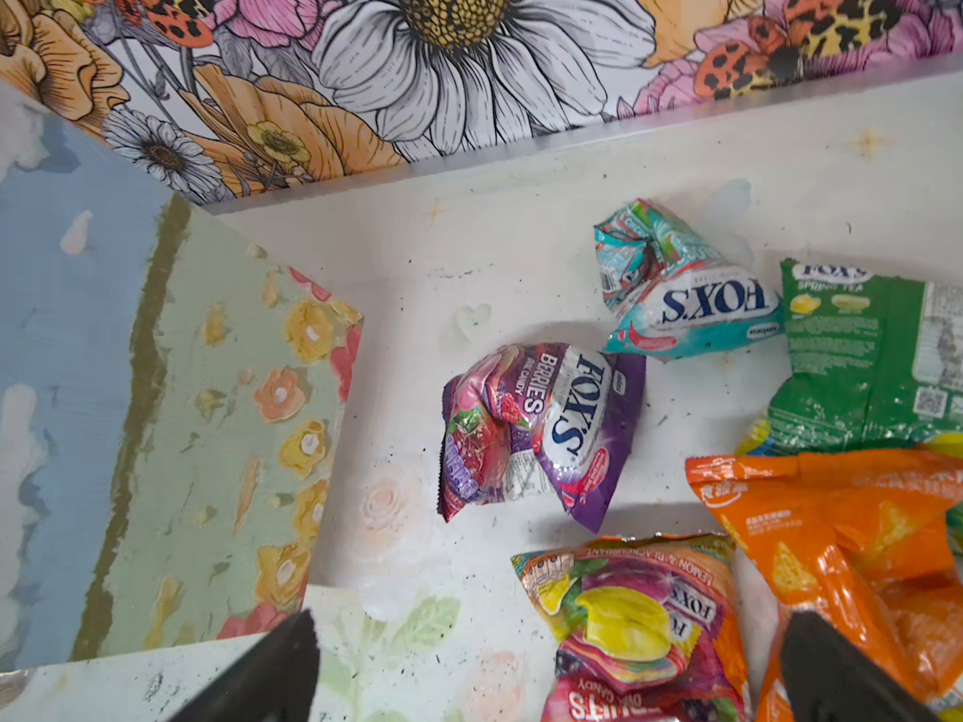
If you widened the canvas to add room next to the purple packet located at (542, 409) on the side away from the teal packet located at (690, 305), which edge would you extend, left or right? Answer: Left.
Suppose the picture is reflected across a vertical line. Would the purple packet located at (542, 409) then sit to the left or right of the teal packet located at (690, 305)? Answer: Right.
If the camera swivels sideways, in which direction, right or left, does the green packet located at (904, 350) get centred before it is lost? Answer: Right.
